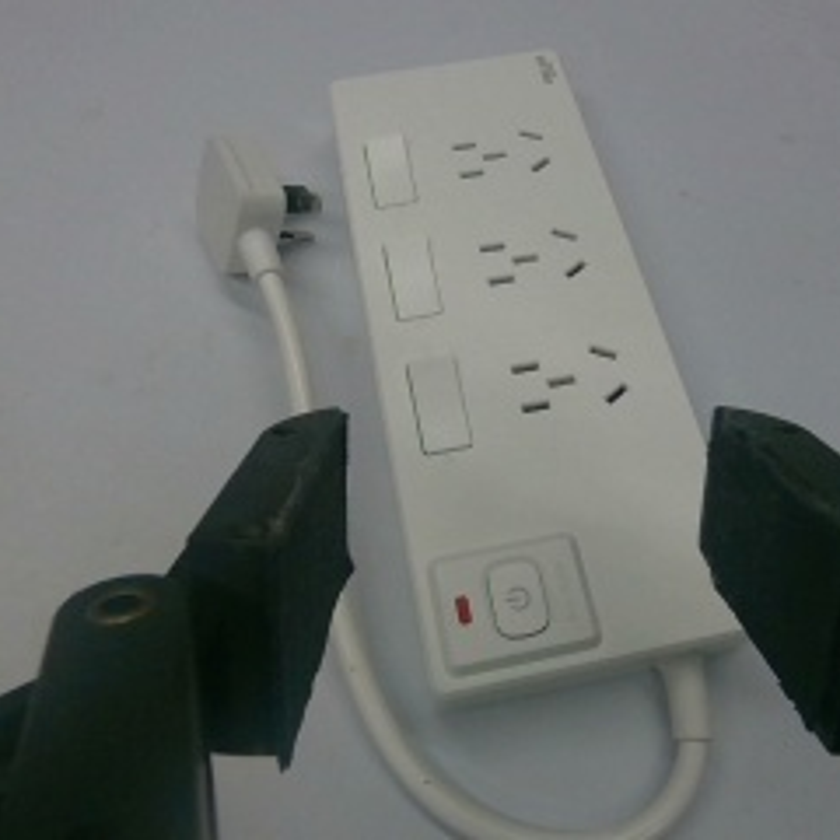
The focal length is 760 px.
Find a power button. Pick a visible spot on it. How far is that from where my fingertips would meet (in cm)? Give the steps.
Where the fingertips would meet: at (517, 463), depth ~ 11.2 cm
Power button: at (512, 593), depth ~ 18.8 cm
Forward = object depth - fingertip depth = 18.8 - 11.2 = 7.6 cm
Right of the fingertips ~ 0.5 cm
Down from the fingertips ~ 3.6 cm
Total distance = sqrt(forward**2 + right**2 + down**2) = sqrt(7.6**2 + 0.5**2 + 3.6**2) = 8.4 cm
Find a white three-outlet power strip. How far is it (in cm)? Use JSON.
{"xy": [523, 351], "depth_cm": 22.2}
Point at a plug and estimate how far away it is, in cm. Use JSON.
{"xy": [243, 211], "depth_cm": 23.5}
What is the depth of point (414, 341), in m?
0.224
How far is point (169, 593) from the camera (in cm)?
7.0
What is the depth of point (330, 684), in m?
0.204
